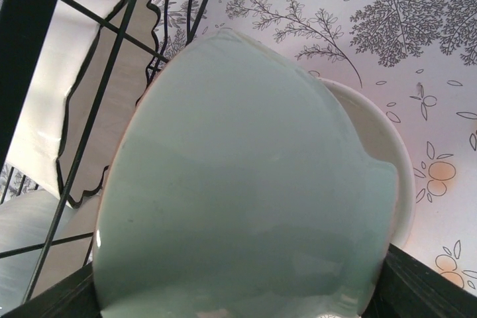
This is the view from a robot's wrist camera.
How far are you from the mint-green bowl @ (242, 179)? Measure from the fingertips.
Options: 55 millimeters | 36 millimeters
36 millimeters
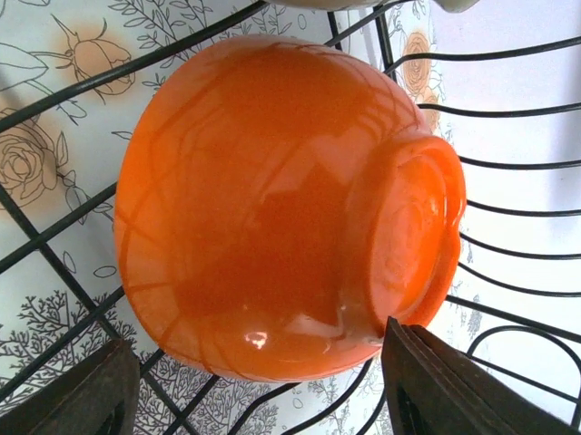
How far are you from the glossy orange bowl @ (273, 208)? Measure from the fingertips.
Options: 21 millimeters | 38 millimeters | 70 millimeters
38 millimeters
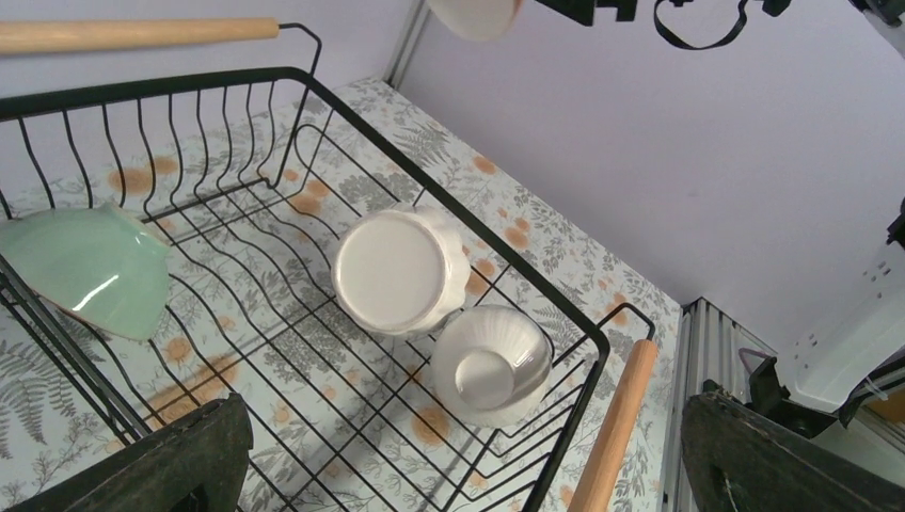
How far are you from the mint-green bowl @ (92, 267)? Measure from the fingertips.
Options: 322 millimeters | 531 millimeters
322 millimeters
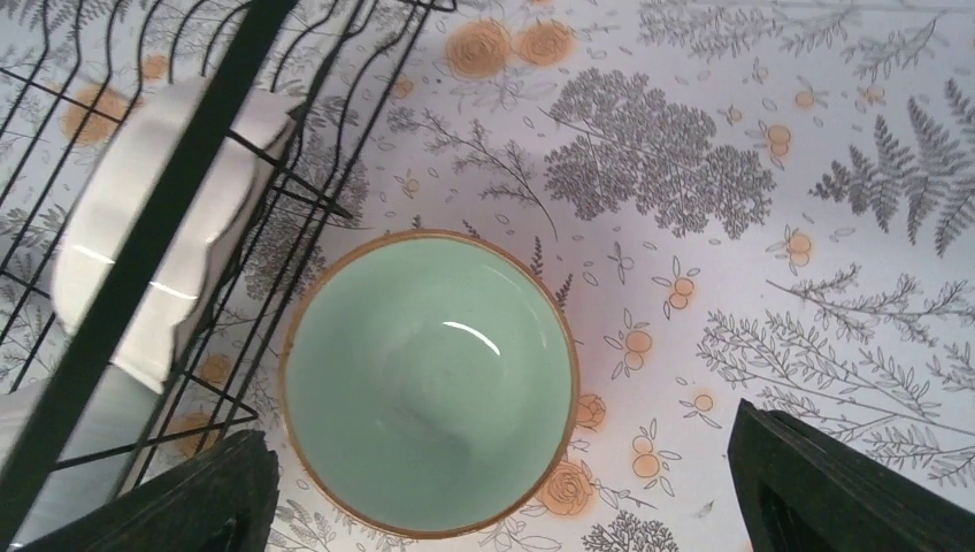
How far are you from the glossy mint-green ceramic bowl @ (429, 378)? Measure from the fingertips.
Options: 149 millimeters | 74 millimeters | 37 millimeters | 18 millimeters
149 millimeters
